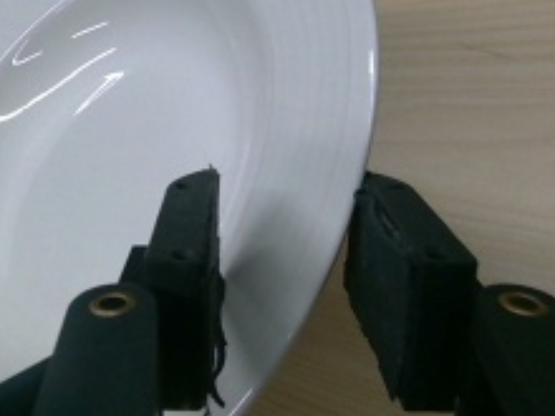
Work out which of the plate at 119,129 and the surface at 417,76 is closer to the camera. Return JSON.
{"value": "plate at 119,129"}

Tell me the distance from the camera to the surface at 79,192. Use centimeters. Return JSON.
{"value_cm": 19.2}

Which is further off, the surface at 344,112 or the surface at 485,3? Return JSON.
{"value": "surface at 485,3"}

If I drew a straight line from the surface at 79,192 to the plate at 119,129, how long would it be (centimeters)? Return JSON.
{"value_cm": 2.7}

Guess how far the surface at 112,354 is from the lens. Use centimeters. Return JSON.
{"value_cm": 6.0}

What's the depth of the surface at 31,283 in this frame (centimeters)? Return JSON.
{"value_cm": 18.7}

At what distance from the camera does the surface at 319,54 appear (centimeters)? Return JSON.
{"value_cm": 11.4}

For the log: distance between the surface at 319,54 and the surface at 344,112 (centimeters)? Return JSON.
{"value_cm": 2.0}

